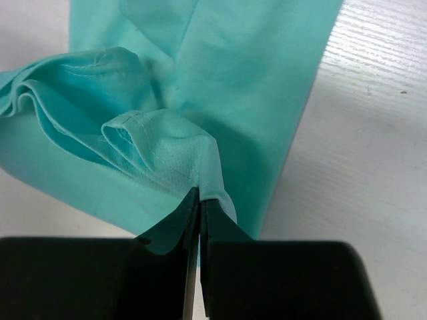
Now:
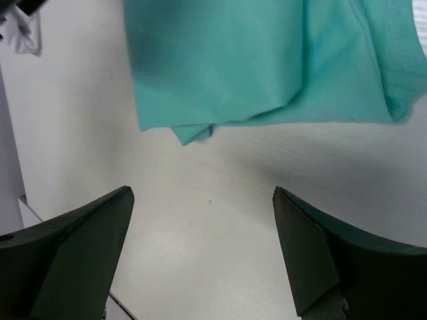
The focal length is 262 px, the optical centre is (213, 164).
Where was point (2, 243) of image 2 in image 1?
on the gripper
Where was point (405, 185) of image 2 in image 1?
out of view
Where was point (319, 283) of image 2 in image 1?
on the gripper
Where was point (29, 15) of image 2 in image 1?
moved
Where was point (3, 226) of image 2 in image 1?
out of view
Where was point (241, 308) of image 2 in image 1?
out of view
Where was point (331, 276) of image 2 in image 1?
on the gripper
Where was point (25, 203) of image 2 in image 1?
out of view
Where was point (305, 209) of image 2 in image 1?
on the gripper
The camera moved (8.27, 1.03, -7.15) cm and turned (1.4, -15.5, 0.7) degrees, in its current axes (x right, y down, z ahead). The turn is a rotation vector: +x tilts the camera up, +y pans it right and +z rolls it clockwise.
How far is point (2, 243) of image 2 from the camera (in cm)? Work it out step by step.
Match in image 1: it moves with the camera, so can't triangulate
Depth ~ 6.9 cm
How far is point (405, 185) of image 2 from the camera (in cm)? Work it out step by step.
Match in image 1: out of view, so can't triangulate
Depth ~ 17.8 cm
